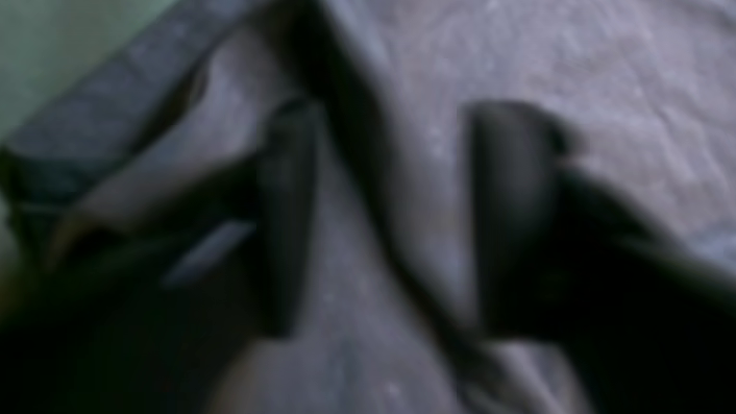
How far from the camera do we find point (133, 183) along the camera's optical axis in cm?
15.0

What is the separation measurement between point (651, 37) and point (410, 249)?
14.8cm

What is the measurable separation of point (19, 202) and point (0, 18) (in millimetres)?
49

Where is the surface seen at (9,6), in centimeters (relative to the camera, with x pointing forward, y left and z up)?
(15.1, 9.4, 5.3)

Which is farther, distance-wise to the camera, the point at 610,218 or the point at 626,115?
the point at 626,115

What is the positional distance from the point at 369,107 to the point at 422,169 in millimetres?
26

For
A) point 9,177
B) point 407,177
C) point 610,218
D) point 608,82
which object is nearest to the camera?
point 610,218

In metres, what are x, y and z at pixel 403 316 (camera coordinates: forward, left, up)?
(0.183, -0.012, -0.035)

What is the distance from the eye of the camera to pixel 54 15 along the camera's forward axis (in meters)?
0.15

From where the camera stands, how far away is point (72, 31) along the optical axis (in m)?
0.16

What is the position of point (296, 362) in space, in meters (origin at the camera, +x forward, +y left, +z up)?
(0.169, 0.020, -0.045)

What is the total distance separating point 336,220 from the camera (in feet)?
0.58

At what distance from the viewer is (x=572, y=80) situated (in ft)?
0.71

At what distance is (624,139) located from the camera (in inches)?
8.91

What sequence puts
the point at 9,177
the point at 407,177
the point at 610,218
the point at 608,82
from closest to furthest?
the point at 610,218, the point at 9,177, the point at 407,177, the point at 608,82

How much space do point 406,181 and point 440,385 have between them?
0.219ft

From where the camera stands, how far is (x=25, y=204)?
14.9cm

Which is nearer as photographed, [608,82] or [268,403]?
[268,403]

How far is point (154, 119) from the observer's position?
0.15 metres

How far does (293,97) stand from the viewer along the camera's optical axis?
171mm

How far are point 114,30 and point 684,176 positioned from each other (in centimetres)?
22.6

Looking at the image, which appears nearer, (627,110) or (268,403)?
(268,403)

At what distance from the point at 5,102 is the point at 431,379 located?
14.5 centimetres
